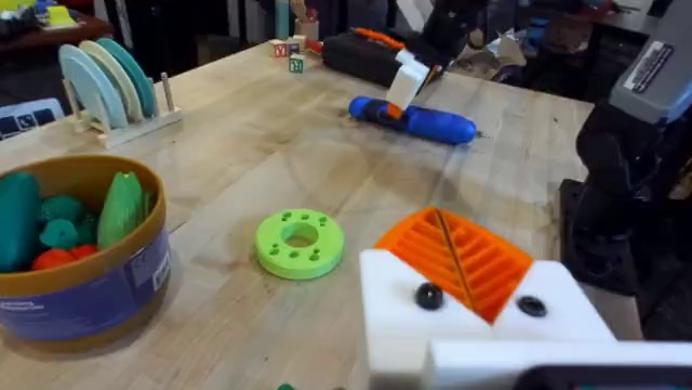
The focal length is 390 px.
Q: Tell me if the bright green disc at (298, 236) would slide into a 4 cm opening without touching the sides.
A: No
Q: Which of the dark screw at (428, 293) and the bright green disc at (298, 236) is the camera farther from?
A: The bright green disc is the farther one.
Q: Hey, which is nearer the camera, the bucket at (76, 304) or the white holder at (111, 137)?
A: Going with the bucket.
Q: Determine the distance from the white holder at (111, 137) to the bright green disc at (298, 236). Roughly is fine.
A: Straight line: 31 cm.
